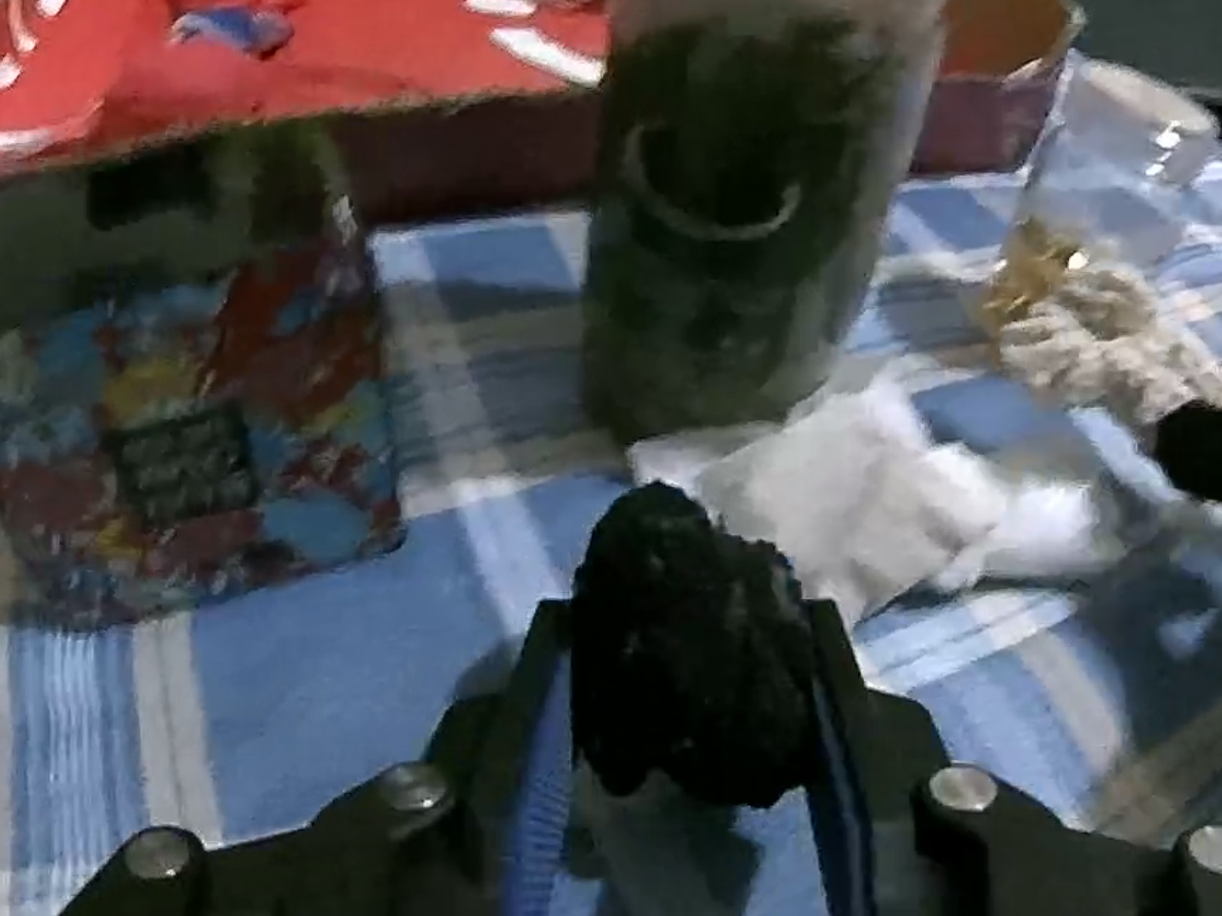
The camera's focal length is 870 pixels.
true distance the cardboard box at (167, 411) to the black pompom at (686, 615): 7.8 cm
